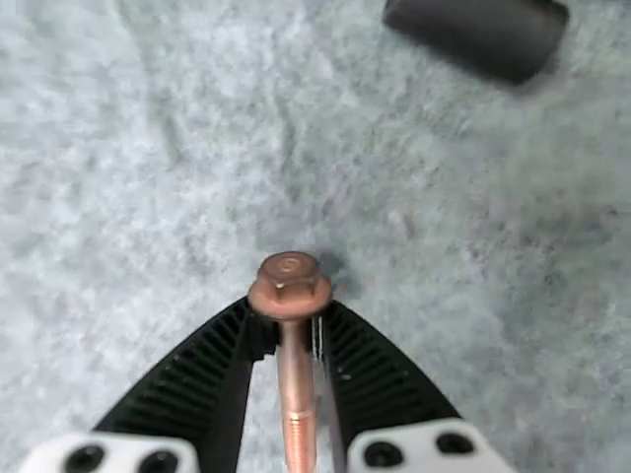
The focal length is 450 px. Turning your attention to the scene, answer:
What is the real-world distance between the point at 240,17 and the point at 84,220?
6.6cm

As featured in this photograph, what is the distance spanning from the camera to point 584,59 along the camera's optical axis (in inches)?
4.10

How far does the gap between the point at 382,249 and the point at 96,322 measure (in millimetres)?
85

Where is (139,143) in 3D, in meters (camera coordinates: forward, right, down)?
(0.112, -0.041, -0.022)

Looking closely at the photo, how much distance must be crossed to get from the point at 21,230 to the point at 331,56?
0.304 feet

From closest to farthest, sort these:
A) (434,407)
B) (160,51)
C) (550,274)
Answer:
(434,407), (160,51), (550,274)

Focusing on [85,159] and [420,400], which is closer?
[420,400]

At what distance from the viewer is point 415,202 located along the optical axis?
11.7 cm

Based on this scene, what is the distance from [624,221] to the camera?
11.9 cm

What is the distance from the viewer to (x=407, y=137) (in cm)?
11.1

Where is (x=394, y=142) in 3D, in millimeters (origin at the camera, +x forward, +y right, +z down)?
(111, 23, -22)

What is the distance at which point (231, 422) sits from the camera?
0.301 ft

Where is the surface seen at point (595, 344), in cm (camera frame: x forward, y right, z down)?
(13.3, 8.6, 3.4)

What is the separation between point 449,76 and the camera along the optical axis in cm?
10.5

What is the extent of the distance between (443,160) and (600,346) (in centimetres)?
7.7

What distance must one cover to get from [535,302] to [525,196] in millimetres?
32

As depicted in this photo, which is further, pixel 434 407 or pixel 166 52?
pixel 166 52

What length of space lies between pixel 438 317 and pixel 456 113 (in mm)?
58

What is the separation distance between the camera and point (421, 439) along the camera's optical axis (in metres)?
0.07

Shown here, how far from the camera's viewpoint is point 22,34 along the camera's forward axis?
0.336 feet

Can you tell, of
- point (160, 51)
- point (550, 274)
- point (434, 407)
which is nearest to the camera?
point (434, 407)

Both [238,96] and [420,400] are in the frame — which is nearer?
[420,400]

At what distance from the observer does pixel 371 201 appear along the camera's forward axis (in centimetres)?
11.7
